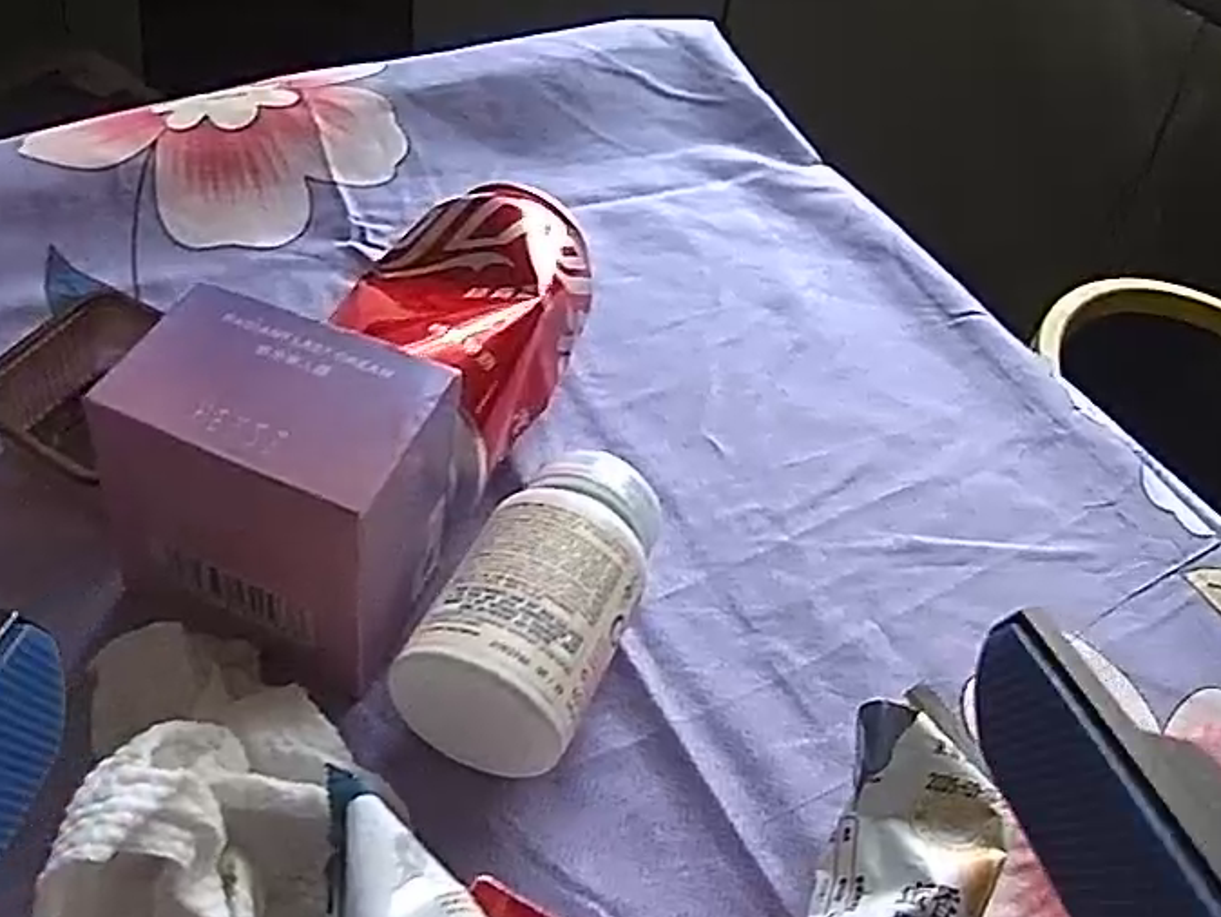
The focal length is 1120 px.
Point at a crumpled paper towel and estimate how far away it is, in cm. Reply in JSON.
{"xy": [183, 854], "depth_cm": 20.0}
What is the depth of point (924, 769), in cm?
23.7
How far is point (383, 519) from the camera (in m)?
0.250
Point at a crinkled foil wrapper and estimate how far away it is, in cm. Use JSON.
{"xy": [908, 854], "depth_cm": 22.4}
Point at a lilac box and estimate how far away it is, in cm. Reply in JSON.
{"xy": [283, 473], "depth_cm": 24.0}
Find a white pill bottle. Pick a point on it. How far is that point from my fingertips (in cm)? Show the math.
Where the fingertips would meet: pixel (514, 608), depth ≈ 13.1 cm
White pill bottle: pixel (537, 618), depth ≈ 25.6 cm
Ahead = object depth - fingertip depth = 25.6 - 13.1 = 12.5 cm
Right of the fingertips ≈ 0.5 cm
Down from the fingertips ≈ 3.6 cm
Distance = sqrt(ahead^2 + right^2 + down^2) = sqrt(12.5^2 + 0.5^2 + 3.6^2) = 13.0 cm
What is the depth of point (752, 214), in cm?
47.9
